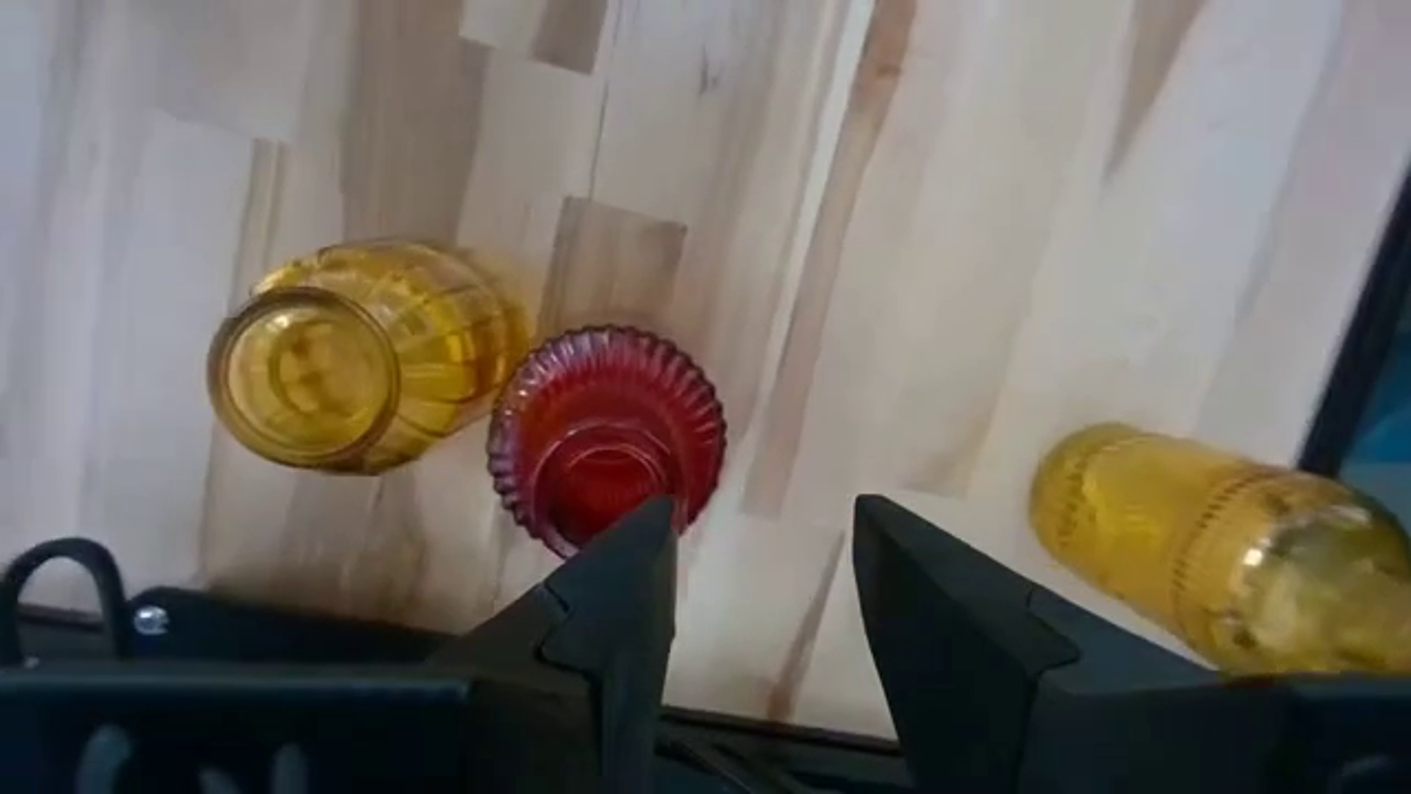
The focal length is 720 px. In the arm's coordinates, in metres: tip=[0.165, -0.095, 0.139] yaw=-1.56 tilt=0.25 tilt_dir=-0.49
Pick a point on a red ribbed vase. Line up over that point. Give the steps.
Red ribbed vase: pixel (607, 431)
Spot straight below the gripper: (688, 401)
Offset right in the image: about -0.026 m
Offset up in the image: about 0.010 m (measured in the arm's xy plane; from this camera angle, the point appears below the landing spot)
Image right, in the arm's axes = (cos(yaw), sin(yaw)) = (cos(-1.56), sin(-1.56)) = (0.011, -1.000)
Image up, in the arm's axes = (-sin(yaw), cos(yaw)) = (1.000, 0.011)
Move = offset right * image right + offset up * image up = -0.026 * (0.011, -1.000) + 0.010 * (1.000, 0.011) = (0.010, 0.026) m
New position = tip + move = (0.165, -0.095) + (0.010, 0.026) = (0.175, -0.069) m
Length of the move = sqrt(0.010^2 + 0.026^2) = 0.028 m
Lined up before moving (within 0.02 m)? 0.028 >= 0.02, so no
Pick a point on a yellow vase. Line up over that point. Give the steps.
Yellow vase: pixel (356, 356)
Spot straight below the gripper: (688, 401)
Offset right in the image: about -0.078 m
Offset up in the image: about 0.024 m
Image right, in the arm's axes = (cos(yaw), sin(yaw)) = (cos(-1.56), sin(-1.56)) = (0.011, -1.000)
Image up, in the arm's axes = (-sin(yaw), cos(yaw)) = (1.000, 0.011)
Move = offset right * image right + offset up * image up = -0.078 * (0.011, -1.000) + 0.024 * (1.000, 0.011) = (0.023, 0.078) m
New position = tip + move = (0.165, -0.095) + (0.023, 0.078) = (0.188, -0.017) m
Length of the move = sqrt(0.023^2 + 0.078^2) = 0.081 m
Lined up before moving (within 0.02 m)? 0.081 >= 0.02, so no
